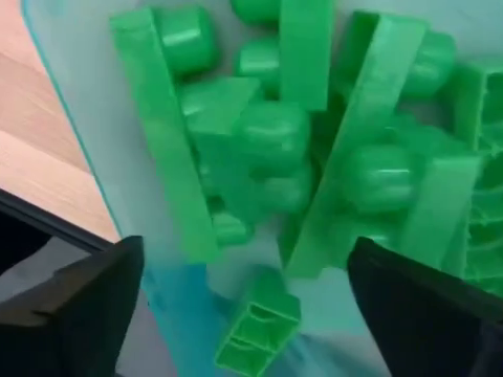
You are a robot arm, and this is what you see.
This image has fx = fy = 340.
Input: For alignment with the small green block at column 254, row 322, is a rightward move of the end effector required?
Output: Yep.
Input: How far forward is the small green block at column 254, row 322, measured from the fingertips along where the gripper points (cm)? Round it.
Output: About 5 cm.
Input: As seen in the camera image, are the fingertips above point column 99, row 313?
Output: Yep.
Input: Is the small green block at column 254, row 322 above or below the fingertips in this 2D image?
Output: Below.
